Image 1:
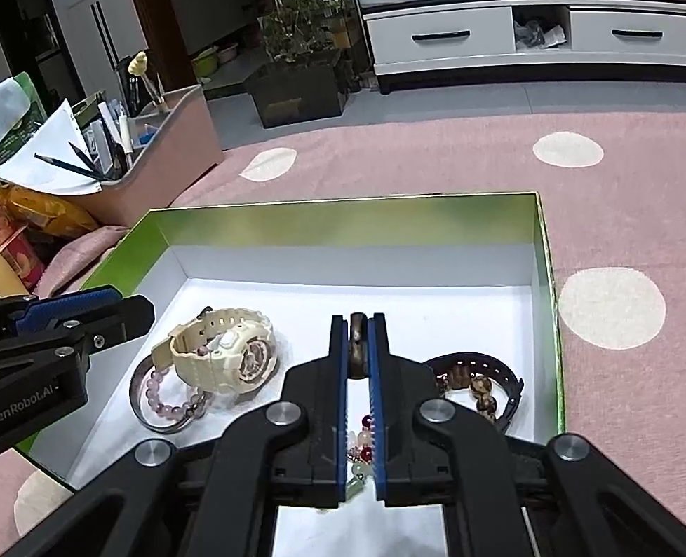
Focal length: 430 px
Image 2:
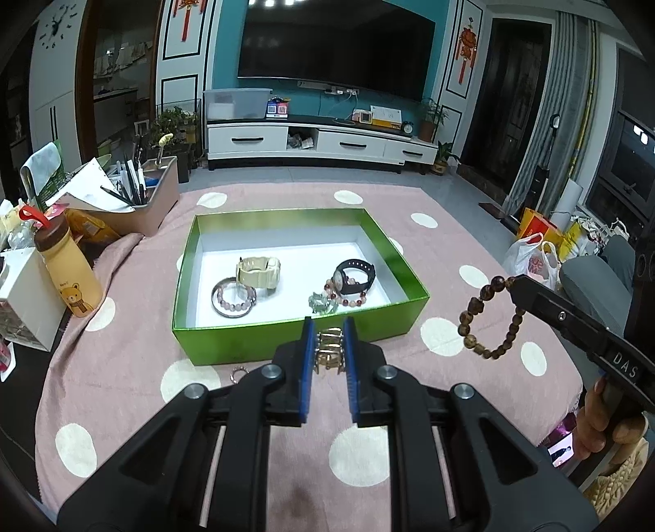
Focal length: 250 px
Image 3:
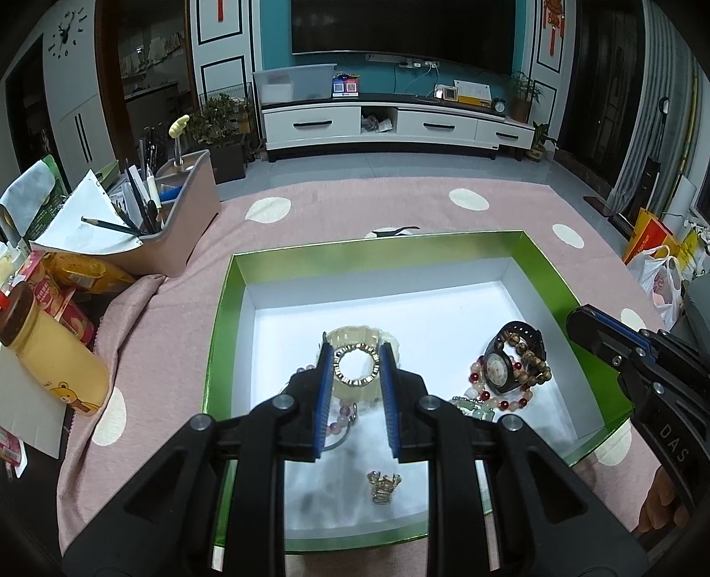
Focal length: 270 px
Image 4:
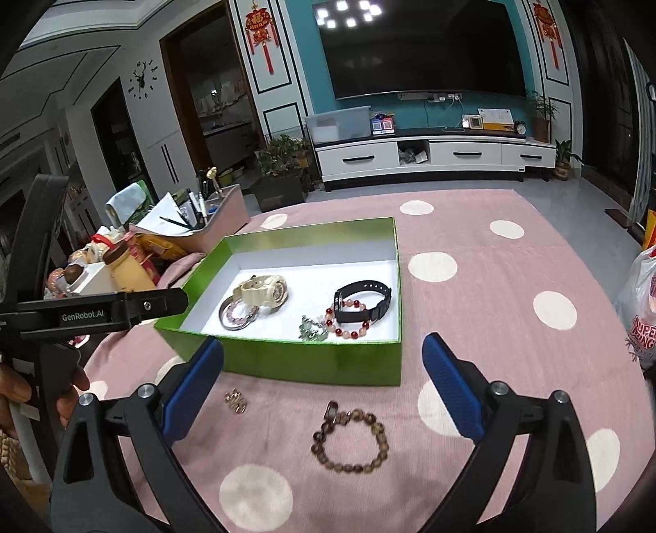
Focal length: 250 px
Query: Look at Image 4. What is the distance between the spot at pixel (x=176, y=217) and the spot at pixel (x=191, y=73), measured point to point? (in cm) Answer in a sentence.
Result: The spot at pixel (x=176, y=217) and the spot at pixel (x=191, y=73) sit about 398.0 cm from each other.
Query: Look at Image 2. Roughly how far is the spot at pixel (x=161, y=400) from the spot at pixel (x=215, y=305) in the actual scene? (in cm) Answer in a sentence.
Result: Measured point to point, the spot at pixel (x=161, y=400) and the spot at pixel (x=215, y=305) are 14.4 cm apart.
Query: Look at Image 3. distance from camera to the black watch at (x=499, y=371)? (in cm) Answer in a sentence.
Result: The range from the camera to the black watch at (x=499, y=371) is 18.7 cm.
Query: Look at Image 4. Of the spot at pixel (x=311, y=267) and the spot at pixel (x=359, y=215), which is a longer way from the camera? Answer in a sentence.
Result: Between the spot at pixel (x=359, y=215) and the spot at pixel (x=311, y=267), the one that lies farther from the camera is the spot at pixel (x=359, y=215).
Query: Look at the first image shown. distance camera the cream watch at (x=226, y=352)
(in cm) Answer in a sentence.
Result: Along the camera's viewing axis, the cream watch at (x=226, y=352) is 22.9 cm out.
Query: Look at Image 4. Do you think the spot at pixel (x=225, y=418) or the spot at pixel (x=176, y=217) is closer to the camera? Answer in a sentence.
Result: Between the spot at pixel (x=176, y=217) and the spot at pixel (x=225, y=418), the nearer to the camera turns out to be the spot at pixel (x=225, y=418).
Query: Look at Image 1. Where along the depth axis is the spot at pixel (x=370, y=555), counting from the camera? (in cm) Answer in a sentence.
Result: The estimated depth of the spot at pixel (x=370, y=555) from the camera is 17.0 cm.
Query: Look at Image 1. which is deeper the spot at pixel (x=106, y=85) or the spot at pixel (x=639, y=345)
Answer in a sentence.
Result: Of the spot at pixel (x=106, y=85) and the spot at pixel (x=639, y=345), the camera is farther from the spot at pixel (x=106, y=85).
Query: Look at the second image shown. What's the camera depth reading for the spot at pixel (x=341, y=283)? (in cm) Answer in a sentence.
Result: The estimated depth of the spot at pixel (x=341, y=283) from the camera is 34.4 cm.
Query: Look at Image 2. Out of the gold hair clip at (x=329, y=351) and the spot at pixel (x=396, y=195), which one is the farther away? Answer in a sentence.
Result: When the gold hair clip at (x=329, y=351) and the spot at pixel (x=396, y=195) are compared by camera distance, the farther is the spot at pixel (x=396, y=195).
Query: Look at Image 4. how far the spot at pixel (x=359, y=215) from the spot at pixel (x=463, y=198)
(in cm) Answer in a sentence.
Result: The spot at pixel (x=463, y=198) lies at a distance from the spot at pixel (x=359, y=215) of about 24.4 cm.
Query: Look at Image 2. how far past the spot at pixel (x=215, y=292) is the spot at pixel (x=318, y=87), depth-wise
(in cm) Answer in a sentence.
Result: The difference in camera distance, the spot at pixel (x=318, y=87) minus the spot at pixel (x=215, y=292), is 145.1 cm.
